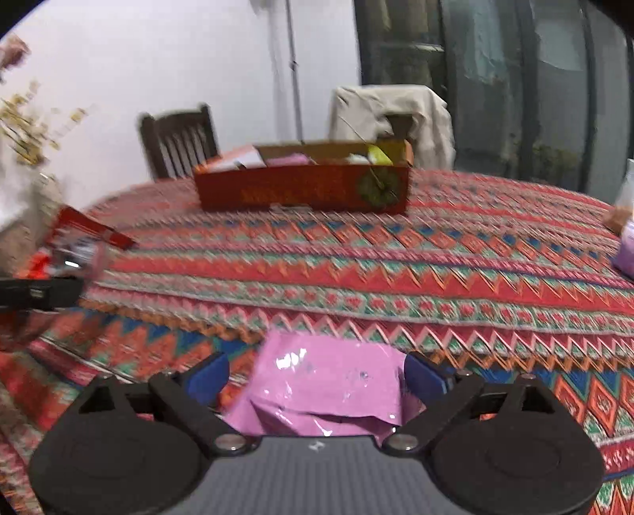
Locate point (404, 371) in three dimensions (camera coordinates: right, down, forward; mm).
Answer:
(39, 39, 127)

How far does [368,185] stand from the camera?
0.354 meters

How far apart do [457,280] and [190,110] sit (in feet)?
3.830

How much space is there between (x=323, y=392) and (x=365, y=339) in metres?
0.082

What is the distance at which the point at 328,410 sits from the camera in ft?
0.362

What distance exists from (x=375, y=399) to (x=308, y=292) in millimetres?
138

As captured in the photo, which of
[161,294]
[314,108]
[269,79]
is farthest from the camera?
[314,108]

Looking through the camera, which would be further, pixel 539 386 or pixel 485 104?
pixel 485 104

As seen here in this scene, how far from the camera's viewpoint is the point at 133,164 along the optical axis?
75.9cm

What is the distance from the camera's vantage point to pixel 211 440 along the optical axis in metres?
0.056

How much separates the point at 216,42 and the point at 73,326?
1401 millimetres

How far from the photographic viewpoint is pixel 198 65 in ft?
2.981

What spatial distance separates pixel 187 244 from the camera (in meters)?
0.346

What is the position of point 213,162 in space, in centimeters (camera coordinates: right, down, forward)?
(-18.0, -21.5, 45.6)

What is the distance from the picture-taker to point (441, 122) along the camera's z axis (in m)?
0.986

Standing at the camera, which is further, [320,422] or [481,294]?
[481,294]

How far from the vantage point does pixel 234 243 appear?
0.332 metres
